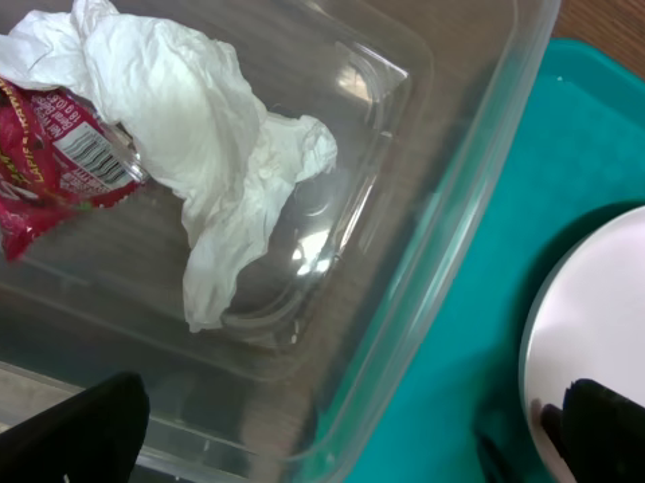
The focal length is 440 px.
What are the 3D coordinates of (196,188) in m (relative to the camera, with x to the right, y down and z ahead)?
(-0.049, -0.021, 0.175)

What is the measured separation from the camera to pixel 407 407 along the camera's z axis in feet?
0.770

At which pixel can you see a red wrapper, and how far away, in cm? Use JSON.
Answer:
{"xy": [35, 161], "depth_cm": 17.4}

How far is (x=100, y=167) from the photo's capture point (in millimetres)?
196

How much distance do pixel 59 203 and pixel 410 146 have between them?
6.29 inches

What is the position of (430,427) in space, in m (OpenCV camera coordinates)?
(0.060, 0.103, 0.237)

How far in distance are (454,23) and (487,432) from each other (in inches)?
8.99

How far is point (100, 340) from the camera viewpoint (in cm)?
21.4

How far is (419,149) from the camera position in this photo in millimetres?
229

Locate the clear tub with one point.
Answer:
[464, 176]

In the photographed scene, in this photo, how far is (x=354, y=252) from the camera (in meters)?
0.228

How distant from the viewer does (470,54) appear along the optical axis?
9.05 inches

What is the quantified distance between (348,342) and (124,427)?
151 mm

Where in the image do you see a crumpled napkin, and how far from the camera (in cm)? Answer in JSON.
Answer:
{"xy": [183, 108], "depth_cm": 16.2}

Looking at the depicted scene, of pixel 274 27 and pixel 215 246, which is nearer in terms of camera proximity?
pixel 215 246

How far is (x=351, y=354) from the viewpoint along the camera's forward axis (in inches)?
9.10

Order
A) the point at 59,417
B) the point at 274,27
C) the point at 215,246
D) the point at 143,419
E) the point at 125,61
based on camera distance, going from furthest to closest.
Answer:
1. the point at 274,27
2. the point at 215,246
3. the point at 125,61
4. the point at 143,419
5. the point at 59,417

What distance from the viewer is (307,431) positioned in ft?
0.759

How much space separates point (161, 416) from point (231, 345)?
0.048 meters

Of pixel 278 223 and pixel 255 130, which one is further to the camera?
pixel 278 223
